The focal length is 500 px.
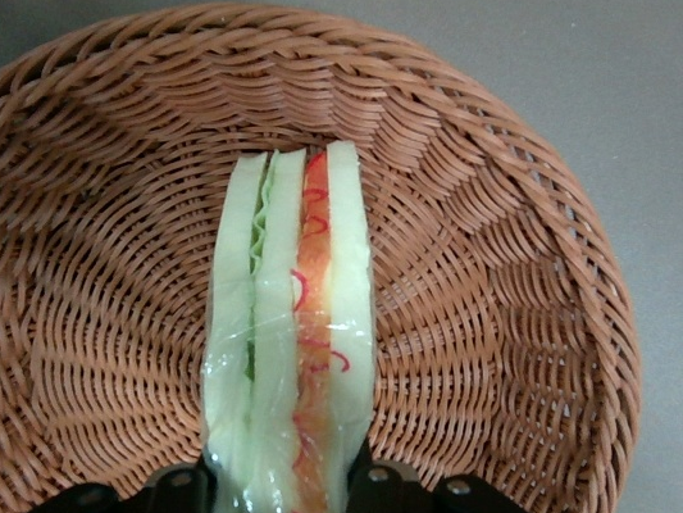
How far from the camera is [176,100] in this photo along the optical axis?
18.3 cm

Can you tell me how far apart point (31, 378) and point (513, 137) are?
232mm

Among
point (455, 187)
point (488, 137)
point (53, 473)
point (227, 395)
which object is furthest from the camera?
point (53, 473)

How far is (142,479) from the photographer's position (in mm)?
238

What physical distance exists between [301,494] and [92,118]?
5.78 inches

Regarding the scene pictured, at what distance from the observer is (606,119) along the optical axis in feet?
0.70

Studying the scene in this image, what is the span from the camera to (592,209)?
6.58 inches

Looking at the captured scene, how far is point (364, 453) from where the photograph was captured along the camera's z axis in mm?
134

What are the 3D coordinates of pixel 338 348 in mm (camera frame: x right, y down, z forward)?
(-1, 25, 139)

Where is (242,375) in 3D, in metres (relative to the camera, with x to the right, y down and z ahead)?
(-0.027, 0.032, 0.137)

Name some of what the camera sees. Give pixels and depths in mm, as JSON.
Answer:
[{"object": "round reddish-brown wicker basket", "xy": [86, 266], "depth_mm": 215}]

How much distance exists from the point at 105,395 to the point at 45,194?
93 millimetres

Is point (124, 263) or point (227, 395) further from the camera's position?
point (124, 263)

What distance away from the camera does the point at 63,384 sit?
9.04 inches

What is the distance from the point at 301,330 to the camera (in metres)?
0.14

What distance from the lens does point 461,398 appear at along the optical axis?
8.83 inches

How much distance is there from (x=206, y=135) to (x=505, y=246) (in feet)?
0.42

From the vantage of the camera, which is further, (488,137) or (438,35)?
(438,35)
